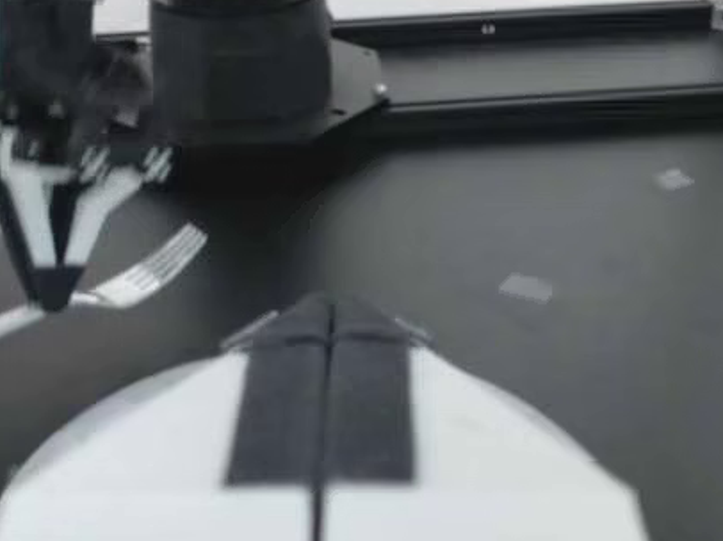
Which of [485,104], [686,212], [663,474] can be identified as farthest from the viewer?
[485,104]

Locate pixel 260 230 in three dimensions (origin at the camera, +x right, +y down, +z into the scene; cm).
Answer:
(-6.4, -2.5, 72.2)

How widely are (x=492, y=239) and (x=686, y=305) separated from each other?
127 millimetres

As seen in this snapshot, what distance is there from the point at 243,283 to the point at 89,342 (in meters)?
0.099

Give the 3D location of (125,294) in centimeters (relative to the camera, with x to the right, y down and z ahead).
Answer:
(-13.1, 1.3, 62.5)

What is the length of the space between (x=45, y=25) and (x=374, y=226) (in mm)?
284

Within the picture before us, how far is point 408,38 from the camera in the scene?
1.013 metres

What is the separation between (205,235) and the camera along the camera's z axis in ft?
2.358

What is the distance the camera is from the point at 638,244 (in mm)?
695

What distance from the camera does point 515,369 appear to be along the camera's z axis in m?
0.587

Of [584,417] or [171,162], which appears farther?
[171,162]

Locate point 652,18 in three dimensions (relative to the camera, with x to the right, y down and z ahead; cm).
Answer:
(25.7, -22.3, 102.7)

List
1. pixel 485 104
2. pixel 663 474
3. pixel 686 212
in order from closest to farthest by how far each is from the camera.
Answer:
pixel 663 474 < pixel 686 212 < pixel 485 104

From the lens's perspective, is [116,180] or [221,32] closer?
[116,180]

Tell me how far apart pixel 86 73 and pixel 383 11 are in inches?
25.27

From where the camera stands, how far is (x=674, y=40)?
100.4 centimetres

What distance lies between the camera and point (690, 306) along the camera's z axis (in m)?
0.635

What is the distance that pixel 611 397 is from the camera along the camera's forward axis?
565 mm

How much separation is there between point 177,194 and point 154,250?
0.076 m

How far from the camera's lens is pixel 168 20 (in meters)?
0.797

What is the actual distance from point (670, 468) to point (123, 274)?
318mm

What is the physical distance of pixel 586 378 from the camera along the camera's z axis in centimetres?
57.9

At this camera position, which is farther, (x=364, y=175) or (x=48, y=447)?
(x=364, y=175)
